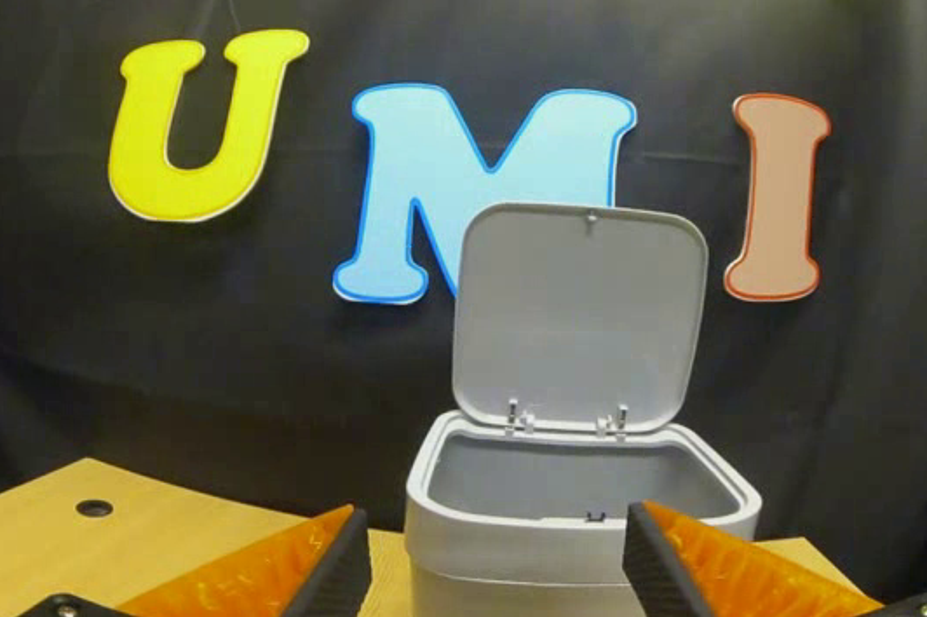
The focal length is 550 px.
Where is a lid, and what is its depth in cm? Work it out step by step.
Location: (581, 276)
Edges: (457, 311), (697, 324)
Span in the image = sqrt((697 - 457)**2 + (324 - 311)**2) = 240 px
True span ~ 18.8 cm
Distance from the camera = focal length * true span / span in the image = 550 * 18.8 / 240 = 43.1 cm
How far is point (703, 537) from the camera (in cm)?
11.8
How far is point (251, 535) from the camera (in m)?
0.572
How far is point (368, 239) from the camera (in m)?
0.621
